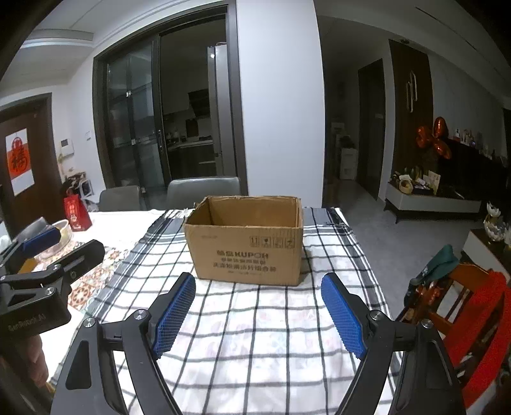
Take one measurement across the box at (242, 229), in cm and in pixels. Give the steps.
True size ≈ 20.4 cm
Edges: (241, 282), (244, 196)
Size in the image = √((244 − 241)² + (282 − 196)²) = 86 px
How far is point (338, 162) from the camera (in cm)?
323.0
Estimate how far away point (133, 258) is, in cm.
51.3
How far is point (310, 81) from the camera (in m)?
1.10
